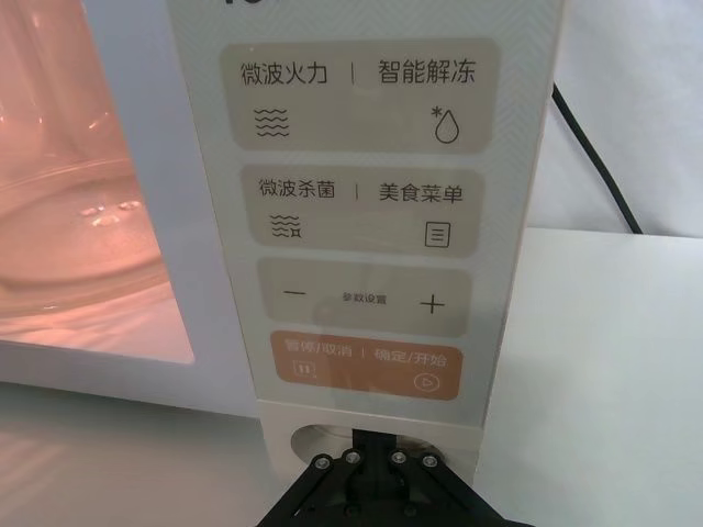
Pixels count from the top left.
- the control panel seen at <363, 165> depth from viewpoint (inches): 3.9
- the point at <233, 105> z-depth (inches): 3.9
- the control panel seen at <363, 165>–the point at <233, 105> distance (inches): 1.3
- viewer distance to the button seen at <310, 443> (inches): 6.8
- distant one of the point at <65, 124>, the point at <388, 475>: point at <65, 124>
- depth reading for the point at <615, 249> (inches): 14.3
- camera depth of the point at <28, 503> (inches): 7.7
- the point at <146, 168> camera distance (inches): 4.4
